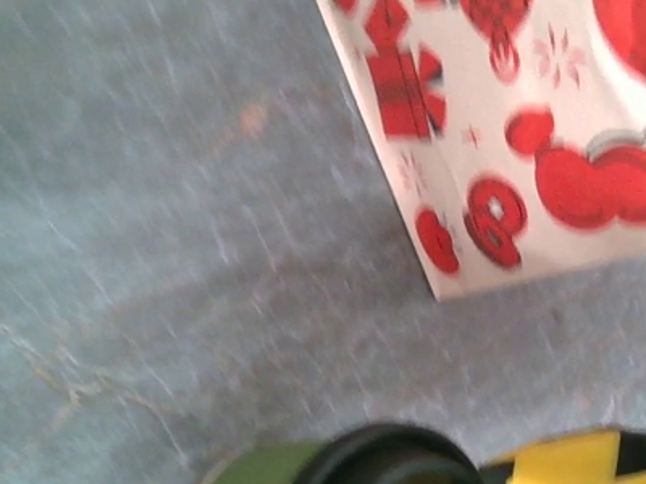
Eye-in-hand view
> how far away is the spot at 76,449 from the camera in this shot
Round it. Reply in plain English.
The spot at 76,449 has a depth from the camera of 26 centimetres.
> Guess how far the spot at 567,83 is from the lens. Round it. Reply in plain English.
Judging by eye, the spot at 567,83 is 24 centimetres from the camera.
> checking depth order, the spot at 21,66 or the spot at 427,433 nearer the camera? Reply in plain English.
Looking at the spot at 21,66 and the spot at 427,433, what sits nearer the lens is the spot at 427,433.
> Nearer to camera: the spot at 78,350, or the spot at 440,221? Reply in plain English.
Of the two, the spot at 78,350 and the spot at 440,221, the one nearest the camera is the spot at 78,350.
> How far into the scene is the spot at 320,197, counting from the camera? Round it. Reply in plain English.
From the lens, the spot at 320,197 is about 34 centimetres away.
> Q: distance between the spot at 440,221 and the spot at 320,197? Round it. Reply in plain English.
As the crow flies, the spot at 440,221 to the spot at 320,197 is 6 centimetres.
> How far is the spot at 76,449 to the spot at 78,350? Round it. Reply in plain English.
The 3D distance between the spot at 76,449 and the spot at 78,350 comes to 4 centimetres.
